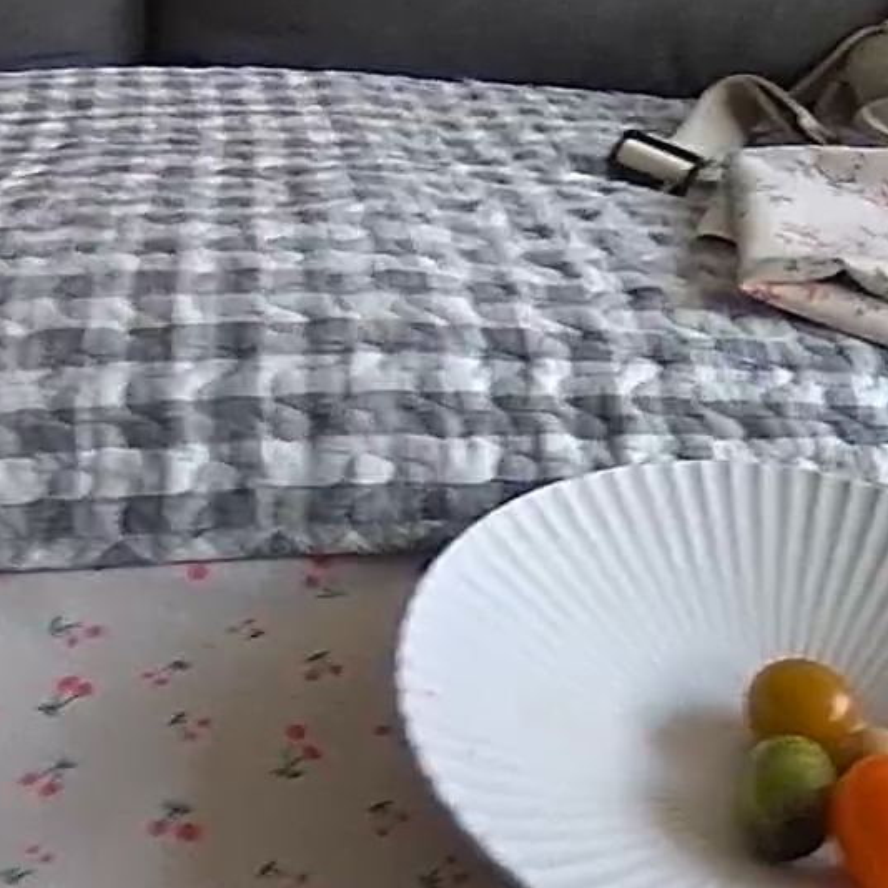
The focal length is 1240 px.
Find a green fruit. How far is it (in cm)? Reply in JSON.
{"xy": [785, 784], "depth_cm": 30.8}
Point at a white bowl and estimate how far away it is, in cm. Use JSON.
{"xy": [592, 634], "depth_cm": 36.3}
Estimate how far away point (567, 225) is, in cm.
53.2
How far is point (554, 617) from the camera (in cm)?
35.9
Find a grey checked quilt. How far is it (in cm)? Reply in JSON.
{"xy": [65, 318], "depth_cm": 40.8}
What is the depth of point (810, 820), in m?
0.306
